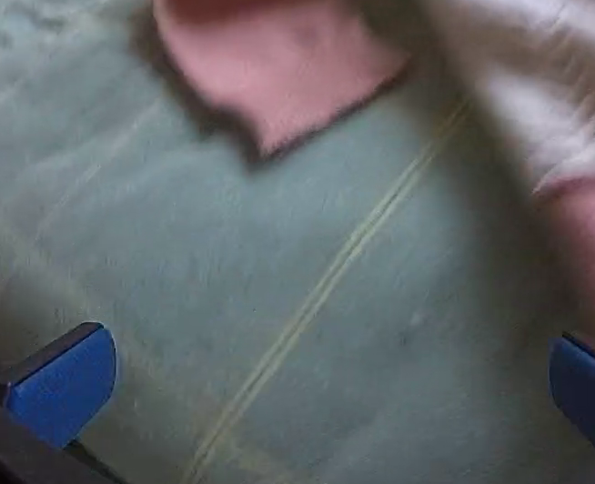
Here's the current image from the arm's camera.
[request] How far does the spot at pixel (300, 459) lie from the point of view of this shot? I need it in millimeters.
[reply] 211
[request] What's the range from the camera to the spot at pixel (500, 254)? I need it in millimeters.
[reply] 233
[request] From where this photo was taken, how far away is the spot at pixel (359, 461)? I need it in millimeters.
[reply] 204
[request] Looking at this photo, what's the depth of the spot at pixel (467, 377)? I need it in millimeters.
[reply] 209
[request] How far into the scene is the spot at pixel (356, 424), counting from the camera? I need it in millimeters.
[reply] 211
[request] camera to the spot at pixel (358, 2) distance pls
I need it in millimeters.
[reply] 349
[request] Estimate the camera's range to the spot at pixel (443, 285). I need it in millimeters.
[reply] 232
